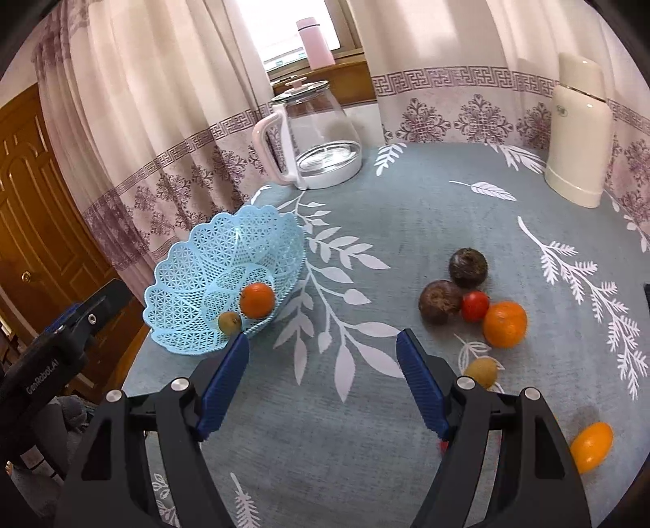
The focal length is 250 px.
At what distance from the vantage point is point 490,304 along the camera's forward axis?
0.639 ft

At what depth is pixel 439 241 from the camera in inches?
10.54

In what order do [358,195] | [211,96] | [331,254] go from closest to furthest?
[331,254] → [358,195] → [211,96]

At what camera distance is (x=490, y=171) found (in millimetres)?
335

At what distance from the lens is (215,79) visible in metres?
0.483

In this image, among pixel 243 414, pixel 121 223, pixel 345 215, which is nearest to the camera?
pixel 243 414

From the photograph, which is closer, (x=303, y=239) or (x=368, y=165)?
(x=303, y=239)

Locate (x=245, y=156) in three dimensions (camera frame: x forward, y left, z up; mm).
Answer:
(644, 222, 320)

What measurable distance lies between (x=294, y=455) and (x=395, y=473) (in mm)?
77

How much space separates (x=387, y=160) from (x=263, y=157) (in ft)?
0.790

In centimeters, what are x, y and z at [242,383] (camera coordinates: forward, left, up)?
(21.1, 7.6, -10.9)

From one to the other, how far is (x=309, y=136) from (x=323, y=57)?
0.968ft

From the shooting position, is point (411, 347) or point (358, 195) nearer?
point (411, 347)

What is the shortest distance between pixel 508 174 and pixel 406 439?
0.428 m

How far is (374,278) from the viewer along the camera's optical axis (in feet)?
0.856

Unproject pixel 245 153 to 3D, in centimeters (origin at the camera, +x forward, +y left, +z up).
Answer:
(63.6, 21.8, 32.5)

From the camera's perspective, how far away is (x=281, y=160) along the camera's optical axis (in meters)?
0.675

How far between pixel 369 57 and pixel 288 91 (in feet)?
0.673

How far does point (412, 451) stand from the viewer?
0.134 m

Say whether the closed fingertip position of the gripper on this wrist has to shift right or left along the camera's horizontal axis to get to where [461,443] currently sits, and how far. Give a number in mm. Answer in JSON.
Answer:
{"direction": "right", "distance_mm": 35}

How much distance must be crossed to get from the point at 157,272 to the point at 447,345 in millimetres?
349

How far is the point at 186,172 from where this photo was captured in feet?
2.360

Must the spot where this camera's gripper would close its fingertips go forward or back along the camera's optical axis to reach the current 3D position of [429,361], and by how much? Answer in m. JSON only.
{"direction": "back", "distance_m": 0.044}

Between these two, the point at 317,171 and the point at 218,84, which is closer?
the point at 317,171

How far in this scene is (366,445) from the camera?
0.147 m

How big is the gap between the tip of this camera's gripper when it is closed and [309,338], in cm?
10.9

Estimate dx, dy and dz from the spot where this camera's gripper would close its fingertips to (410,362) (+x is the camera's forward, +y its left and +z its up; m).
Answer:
(-0.033, -0.036, -0.003)
